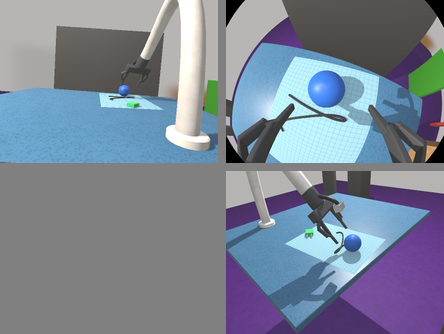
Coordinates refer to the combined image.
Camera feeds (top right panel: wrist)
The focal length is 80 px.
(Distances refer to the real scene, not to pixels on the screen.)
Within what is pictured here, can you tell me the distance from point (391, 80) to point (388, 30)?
1132 mm

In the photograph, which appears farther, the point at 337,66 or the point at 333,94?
the point at 337,66

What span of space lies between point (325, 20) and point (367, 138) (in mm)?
638

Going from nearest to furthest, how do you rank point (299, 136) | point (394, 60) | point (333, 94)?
point (333, 94)
point (299, 136)
point (394, 60)

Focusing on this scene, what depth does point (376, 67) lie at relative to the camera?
622 mm

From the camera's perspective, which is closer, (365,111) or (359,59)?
(365,111)

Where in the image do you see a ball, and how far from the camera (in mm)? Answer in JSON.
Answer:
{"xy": [326, 88], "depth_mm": 110}

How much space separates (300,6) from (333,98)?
0.654 meters

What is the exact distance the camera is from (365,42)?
45.4cm

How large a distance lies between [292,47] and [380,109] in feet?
1.198

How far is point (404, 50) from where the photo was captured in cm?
31.8

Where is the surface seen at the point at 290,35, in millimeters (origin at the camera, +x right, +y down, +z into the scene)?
(-1378, -1418, 1730)

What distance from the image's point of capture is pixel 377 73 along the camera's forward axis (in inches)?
27.03

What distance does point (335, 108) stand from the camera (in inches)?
6.53

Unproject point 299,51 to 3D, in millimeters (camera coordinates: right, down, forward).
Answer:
(-126, -105, 234)

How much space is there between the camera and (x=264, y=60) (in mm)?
243

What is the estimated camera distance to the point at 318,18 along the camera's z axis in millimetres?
393

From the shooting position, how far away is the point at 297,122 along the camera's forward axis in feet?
0.503
